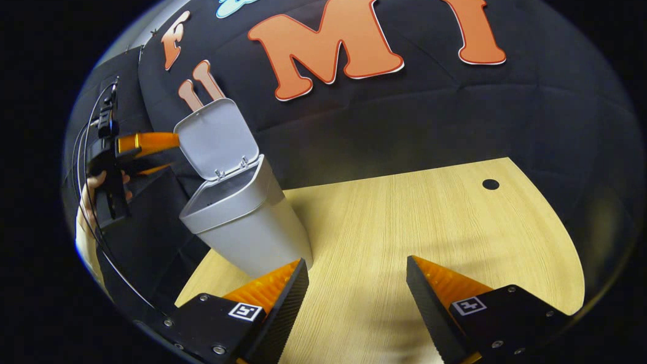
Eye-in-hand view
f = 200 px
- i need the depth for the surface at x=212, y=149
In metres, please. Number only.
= 0.417
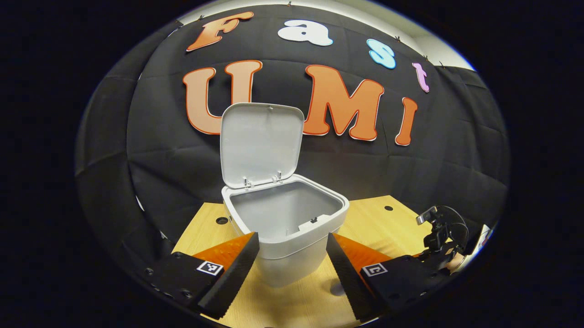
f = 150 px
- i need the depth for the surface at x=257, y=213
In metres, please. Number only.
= 0.411
